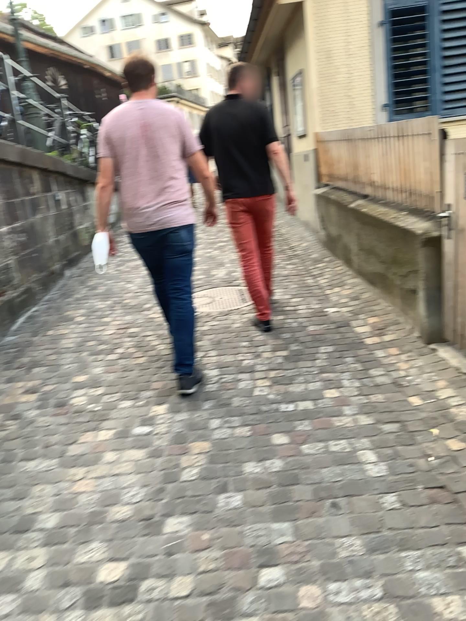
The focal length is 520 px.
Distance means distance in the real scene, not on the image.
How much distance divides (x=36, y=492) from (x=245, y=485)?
2.97ft

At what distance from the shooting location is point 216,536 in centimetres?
191

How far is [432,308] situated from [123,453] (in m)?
2.00

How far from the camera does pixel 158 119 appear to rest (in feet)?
9.04

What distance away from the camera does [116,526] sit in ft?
6.58

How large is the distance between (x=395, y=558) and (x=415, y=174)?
2.29m

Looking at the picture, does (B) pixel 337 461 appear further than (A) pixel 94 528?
Yes

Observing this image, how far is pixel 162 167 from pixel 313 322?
5.51 feet

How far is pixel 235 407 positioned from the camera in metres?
2.79

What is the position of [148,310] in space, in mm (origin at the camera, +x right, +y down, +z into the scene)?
(-737, 16, 4453)

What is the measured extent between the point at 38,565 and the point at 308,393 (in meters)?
1.57

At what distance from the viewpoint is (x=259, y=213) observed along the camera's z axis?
3.68 metres

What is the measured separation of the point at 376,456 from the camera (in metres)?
2.27

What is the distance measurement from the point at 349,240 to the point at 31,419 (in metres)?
3.08

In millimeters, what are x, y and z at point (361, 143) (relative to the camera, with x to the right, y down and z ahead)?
(1020, -1323, 4145)

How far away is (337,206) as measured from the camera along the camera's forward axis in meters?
4.94

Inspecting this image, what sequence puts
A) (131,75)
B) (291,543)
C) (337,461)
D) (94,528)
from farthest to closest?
1. (131,75)
2. (337,461)
3. (94,528)
4. (291,543)

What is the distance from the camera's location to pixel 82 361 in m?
3.56

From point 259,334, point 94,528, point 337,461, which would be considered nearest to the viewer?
point 94,528

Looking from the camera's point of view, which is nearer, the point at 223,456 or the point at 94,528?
the point at 94,528

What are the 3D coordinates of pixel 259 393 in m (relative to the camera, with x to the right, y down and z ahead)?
(0.14, 0.47, 2.92)

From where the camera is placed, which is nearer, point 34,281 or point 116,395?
point 116,395

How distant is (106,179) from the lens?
288 cm
